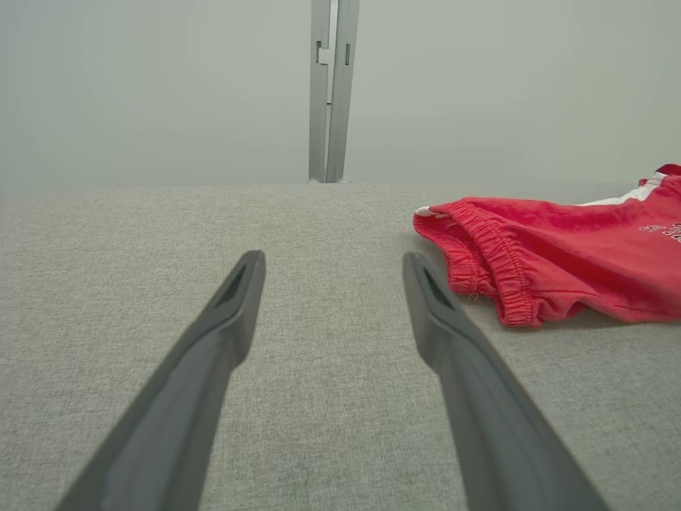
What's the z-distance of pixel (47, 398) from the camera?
Depth: 0.177 metres.

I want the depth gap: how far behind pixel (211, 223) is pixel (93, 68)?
by 0.227 metres

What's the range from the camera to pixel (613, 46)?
Maybe 0.692 metres.

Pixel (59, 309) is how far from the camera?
0.224 metres from the camera.

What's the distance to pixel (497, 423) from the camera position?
Looks like 0.066 metres.

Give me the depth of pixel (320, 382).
Roughly 0.199 metres from the viewpoint.

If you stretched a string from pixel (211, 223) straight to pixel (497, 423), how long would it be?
Looks like 0.307 metres.

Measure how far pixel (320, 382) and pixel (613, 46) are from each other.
The distance is about 0.904 metres.

